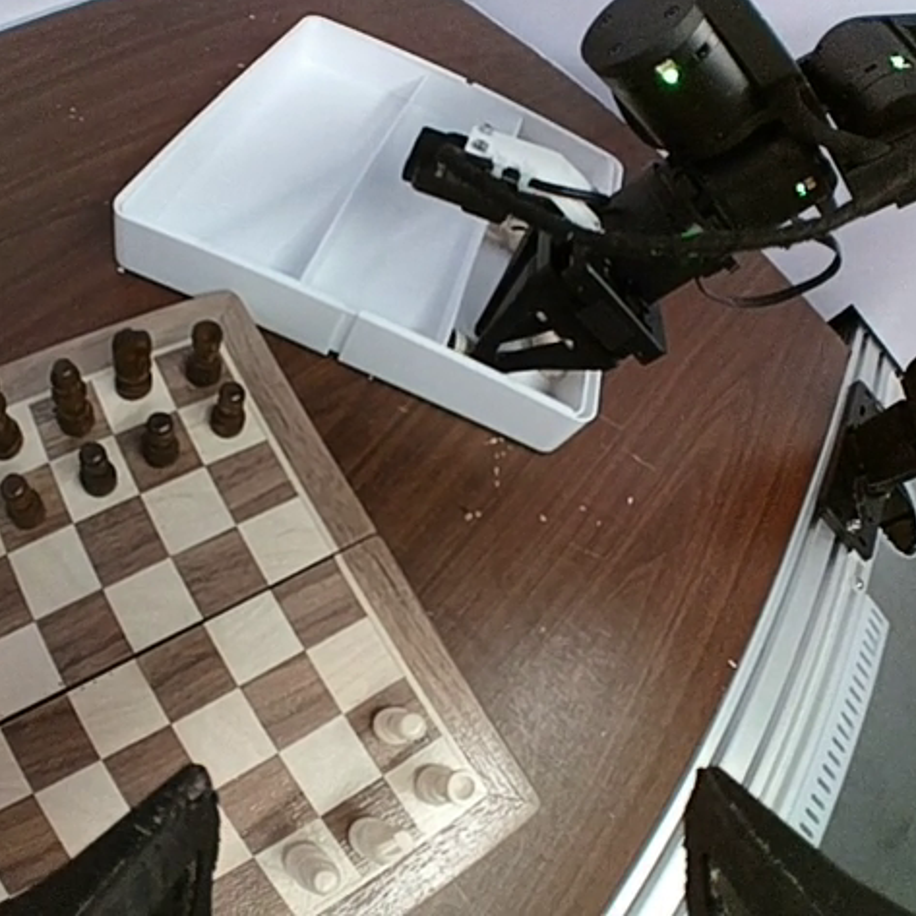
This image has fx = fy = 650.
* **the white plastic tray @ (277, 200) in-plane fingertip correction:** 109 millimeters to the left, 86 millimeters up
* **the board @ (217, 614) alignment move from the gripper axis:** 93 millimeters to the left, 64 millimeters down
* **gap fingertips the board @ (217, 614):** 174 millimeters
